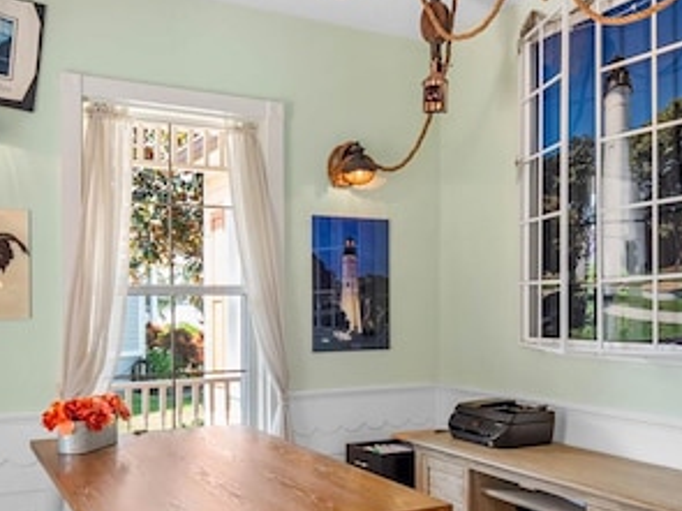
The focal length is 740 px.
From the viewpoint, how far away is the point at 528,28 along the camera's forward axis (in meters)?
3.95

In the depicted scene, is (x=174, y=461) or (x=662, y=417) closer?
(x=174, y=461)

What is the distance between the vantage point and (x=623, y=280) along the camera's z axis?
129 inches

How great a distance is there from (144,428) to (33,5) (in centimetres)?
211

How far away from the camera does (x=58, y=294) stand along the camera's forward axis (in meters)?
3.54

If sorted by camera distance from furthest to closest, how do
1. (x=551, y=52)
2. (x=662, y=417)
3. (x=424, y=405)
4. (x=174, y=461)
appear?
1. (x=424, y=405)
2. (x=551, y=52)
3. (x=662, y=417)
4. (x=174, y=461)

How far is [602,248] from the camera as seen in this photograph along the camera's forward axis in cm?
340

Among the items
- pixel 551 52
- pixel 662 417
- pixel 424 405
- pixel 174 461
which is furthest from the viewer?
pixel 424 405

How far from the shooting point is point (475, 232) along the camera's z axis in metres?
4.34

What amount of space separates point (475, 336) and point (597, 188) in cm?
122

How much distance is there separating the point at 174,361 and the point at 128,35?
1661 millimetres

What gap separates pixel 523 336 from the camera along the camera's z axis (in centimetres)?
387

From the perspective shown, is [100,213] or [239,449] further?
[100,213]

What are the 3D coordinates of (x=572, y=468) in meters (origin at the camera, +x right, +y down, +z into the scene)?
(0.97, 0.90, 3.07)

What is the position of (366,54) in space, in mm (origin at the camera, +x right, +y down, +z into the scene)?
(149, -1171, 4479)

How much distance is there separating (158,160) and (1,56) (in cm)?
86

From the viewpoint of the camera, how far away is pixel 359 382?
170 inches

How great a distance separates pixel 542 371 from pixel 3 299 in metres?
2.66

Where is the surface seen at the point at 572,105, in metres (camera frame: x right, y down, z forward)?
(1.11, -0.71, 3.63)

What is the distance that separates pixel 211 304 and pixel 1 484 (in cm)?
135

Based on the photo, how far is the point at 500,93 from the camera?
13.8 ft

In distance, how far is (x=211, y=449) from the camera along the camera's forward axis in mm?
2716
